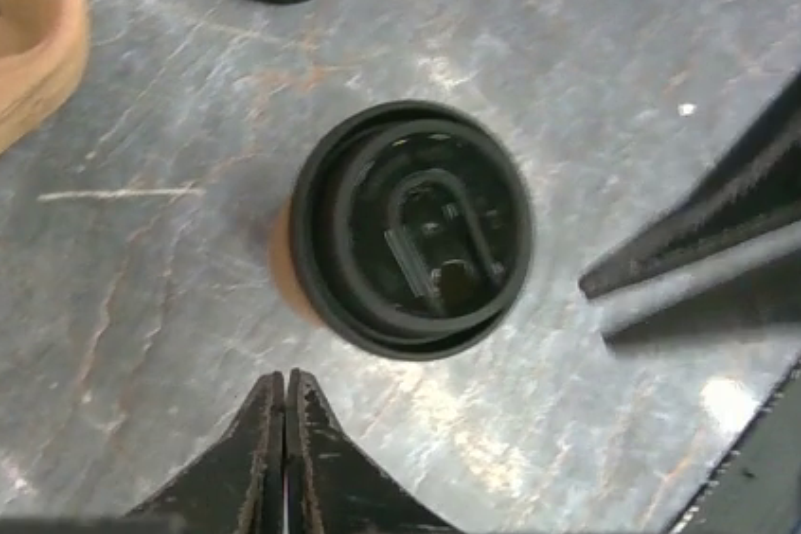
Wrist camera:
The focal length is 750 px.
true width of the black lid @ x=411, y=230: 8.3 cm
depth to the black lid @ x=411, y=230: 24.6 cm
